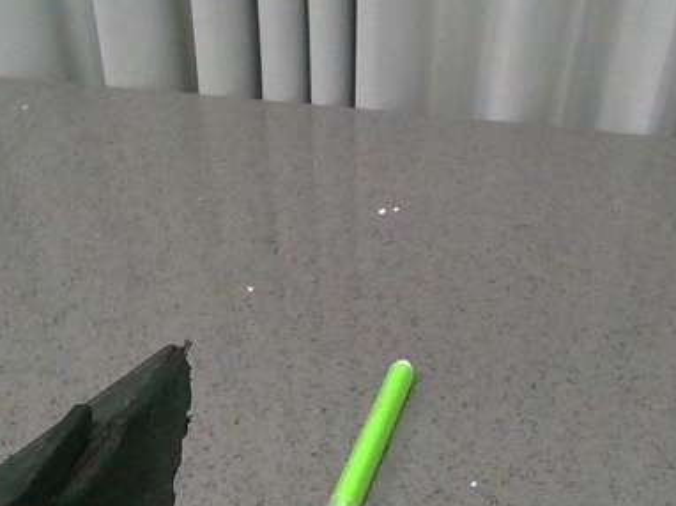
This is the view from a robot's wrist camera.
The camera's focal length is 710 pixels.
| depth to the point at (x=390, y=16) | 672 millimetres |
| the point at (x=15, y=393) to the point at (x=487, y=107) dist | 504 millimetres |
| farther object (the point at (x=639, y=423) | the point at (x=487, y=107)) | The point at (x=487, y=107) |
| viewer distance to the point at (x=115, y=466) | 83 millimetres |
| the point at (x=245, y=181) distance to camera | 617 millimetres |
| the point at (x=15, y=393) observed depth | 421 millimetres |
